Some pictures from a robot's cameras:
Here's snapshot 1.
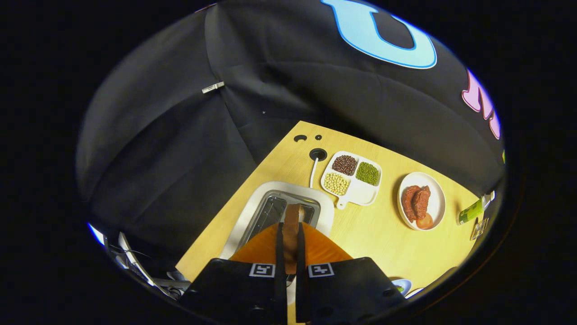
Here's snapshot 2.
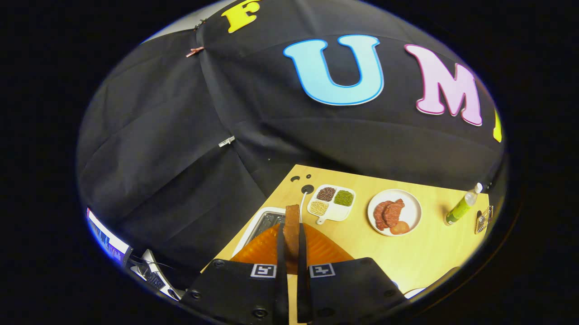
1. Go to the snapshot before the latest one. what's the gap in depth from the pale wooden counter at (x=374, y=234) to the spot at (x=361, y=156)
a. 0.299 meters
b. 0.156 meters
b
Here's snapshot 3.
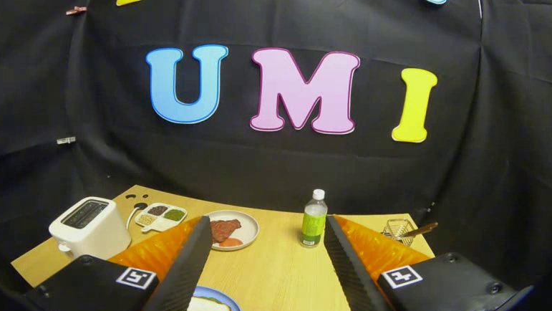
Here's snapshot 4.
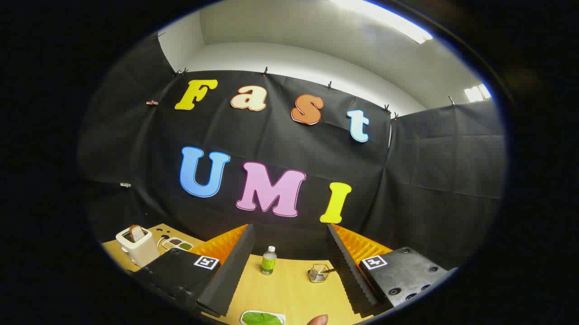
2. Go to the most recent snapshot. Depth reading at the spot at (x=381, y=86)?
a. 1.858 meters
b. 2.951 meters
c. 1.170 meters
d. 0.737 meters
c
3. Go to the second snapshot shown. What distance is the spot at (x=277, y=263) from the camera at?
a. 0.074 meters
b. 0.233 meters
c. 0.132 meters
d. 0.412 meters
a
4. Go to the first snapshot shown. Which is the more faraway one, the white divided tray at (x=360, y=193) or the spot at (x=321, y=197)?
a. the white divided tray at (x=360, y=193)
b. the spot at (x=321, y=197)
a
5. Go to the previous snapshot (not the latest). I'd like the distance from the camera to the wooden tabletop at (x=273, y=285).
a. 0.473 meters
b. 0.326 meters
a
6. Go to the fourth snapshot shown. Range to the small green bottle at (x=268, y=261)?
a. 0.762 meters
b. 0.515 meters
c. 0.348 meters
b
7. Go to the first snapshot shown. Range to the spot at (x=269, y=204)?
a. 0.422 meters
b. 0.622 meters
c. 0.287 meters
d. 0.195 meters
d
